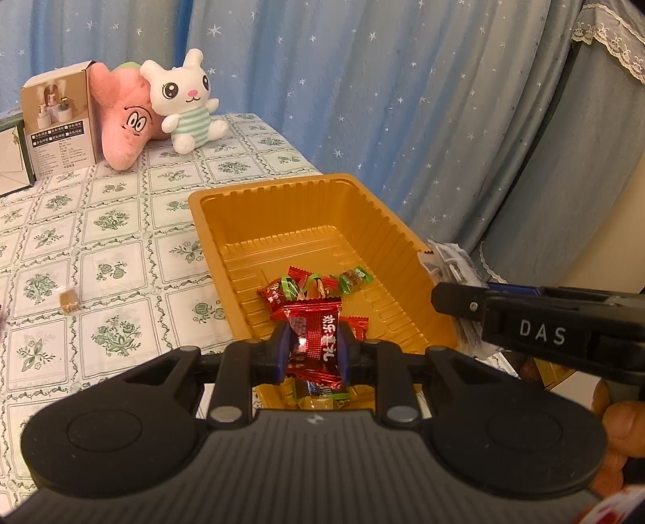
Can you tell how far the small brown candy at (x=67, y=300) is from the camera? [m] Estimated at 0.227 m.
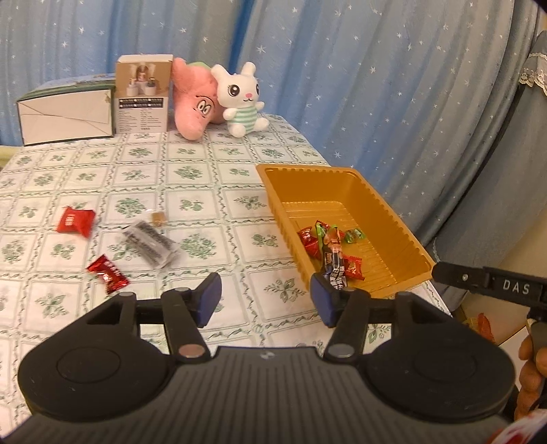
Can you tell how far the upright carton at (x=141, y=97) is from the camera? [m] Estimated at 0.492 m.
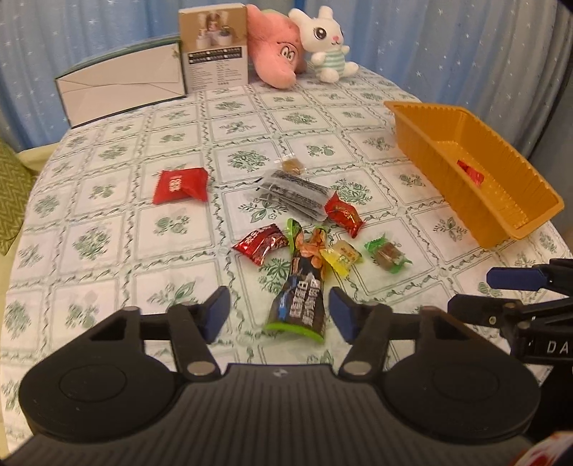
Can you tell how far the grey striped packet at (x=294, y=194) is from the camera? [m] Estimated at 0.268 m.
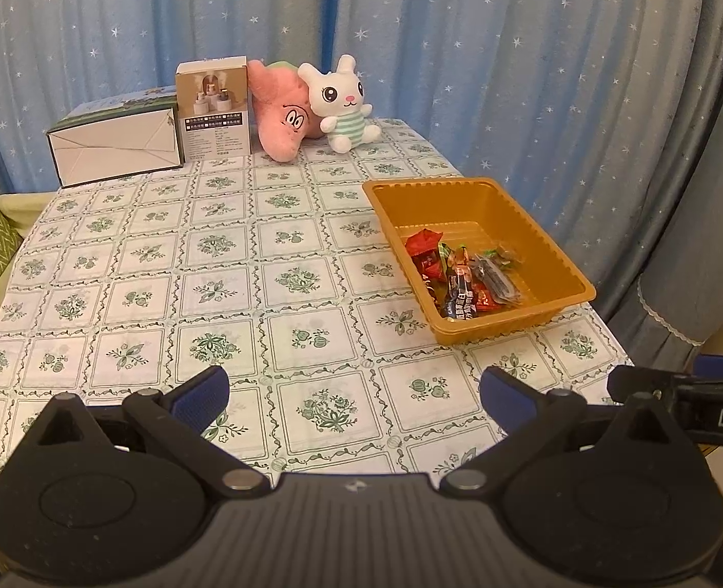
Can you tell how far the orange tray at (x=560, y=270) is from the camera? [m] Estimated at 0.424 m.
